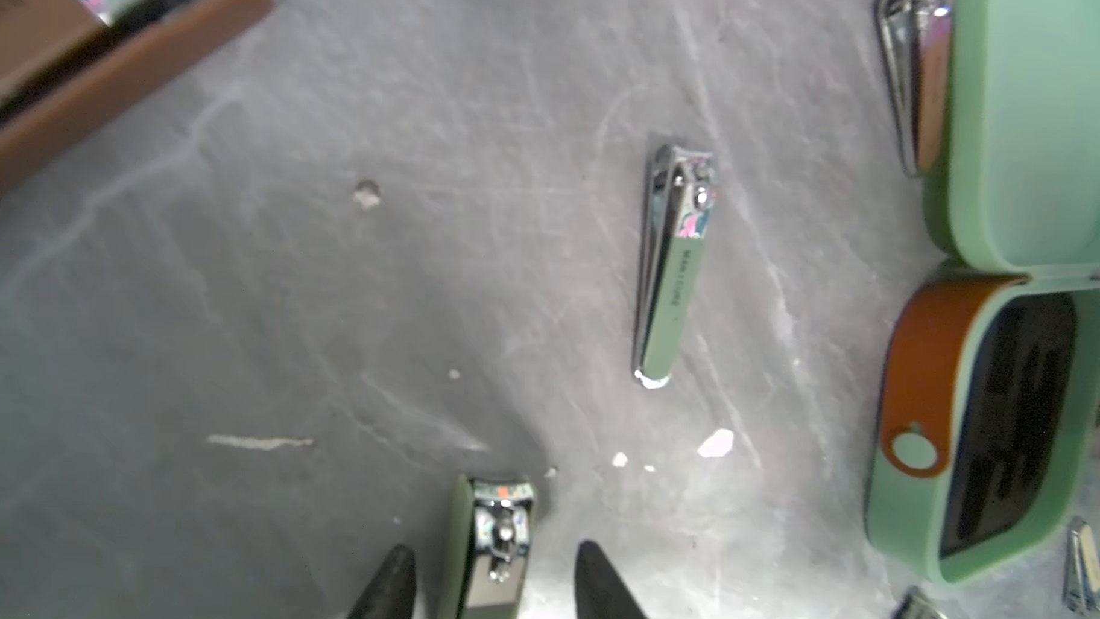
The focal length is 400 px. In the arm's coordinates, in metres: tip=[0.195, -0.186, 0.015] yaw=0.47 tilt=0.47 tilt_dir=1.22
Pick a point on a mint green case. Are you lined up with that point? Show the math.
Mint green case: at (900, 520)
Spot straight below the gripper: (501, 562)
Offset right in the picture ~ 0.153 m
Offset up in the picture ~ -0.022 m (as if seen from straight overhead; perspective puts the point's pixel above the landing spot)
Picture right, in the arm's axes = (cos(yaw), sin(yaw)) = (cos(0.47), sin(0.47)) = (0.892, 0.453)
Picture up, in the arm's axes = (-sin(yaw), cos(yaw)) = (-0.453, 0.892)
Move = offset right * picture right + offset up * picture up = 0.153 * (0.892, 0.453) + (-0.022) * (-0.453, 0.892) = (0.146, 0.050) m
Target = tip + move = (0.195, -0.186) + (0.146, 0.050) = (0.341, -0.136) m
Length of the move = sqrt(0.146**2 + 0.050**2) = 0.154 m
Lined up (within 0.02 m)? 0.154 >= 0.02, so no
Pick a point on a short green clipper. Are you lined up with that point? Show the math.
Short green clipper: at (489, 589)
Spot straight below the gripper: (501, 562)
Offset right in the picture ~ -0.005 m
Offset up in the picture ~ -0.004 m
Picture right, in the arm's axes = (cos(yaw), sin(yaw)) = (cos(0.47), sin(0.47)) = (0.892, 0.453)
Picture up, in the arm's axes = (-sin(yaw), cos(yaw)) = (-0.453, 0.892)
Move = offset right * picture right + offset up * picture up = -0.005 * (0.892, 0.453) + (-0.004) * (-0.453, 0.892) = (-0.003, -0.006) m
Target = tip + move = (0.195, -0.186) + (-0.003, -0.006) = (0.192, -0.192) m
Length of the move = sqrt((-0.003)**2 + (-0.006)**2) = 0.007 m
Lined up (within 0.02 m)? 0.007 < 0.02, so yes
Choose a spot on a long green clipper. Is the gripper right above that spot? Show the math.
Long green clipper: at (671, 264)
Spot straight below the gripper: (501, 562)
Offset right in the picture ~ 0.047 m
Offset up in the picture ~ 0.065 m
Picture right, in the arm's axes = (cos(yaw), sin(yaw)) = (cos(0.47), sin(0.47)) = (0.892, 0.453)
Picture up, in the arm's axes = (-sin(yaw), cos(yaw)) = (-0.453, 0.892)
Move = offset right * picture right + offset up * picture up = 0.047 * (0.892, 0.453) + 0.065 * (-0.453, 0.892) = (0.012, 0.079) m
Target = tip + move = (0.195, -0.186) + (0.012, 0.079) = (0.207, -0.107) m
Length of the move = sqrt(0.012**2 + 0.079**2) = 0.080 m
Lined up (within 0.02 m)? 0.080 >= 0.02, so no
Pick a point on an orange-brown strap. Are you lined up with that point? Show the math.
Orange-brown strap: at (926, 370)
Spot straight below the gripper: (501, 562)
Offset right in the picture ~ 0.151 m
Offset up in the picture ~ 0.031 m
Picture right, in the arm's axes = (cos(yaw), sin(yaw)) = (cos(0.47), sin(0.47)) = (0.892, 0.453)
Picture up, in the arm's axes = (-sin(yaw), cos(yaw)) = (-0.453, 0.892)
Move = offset right * picture right + offset up * picture up = 0.151 * (0.892, 0.453) + 0.031 * (-0.453, 0.892) = (0.121, 0.096) m
Target = tip + move = (0.195, -0.186) + (0.121, 0.096) = (0.316, -0.090) m
Length of the move = sqrt(0.121**2 + 0.096**2) = 0.154 m
Lined up (within 0.02 m)? 0.154 >= 0.02, so no
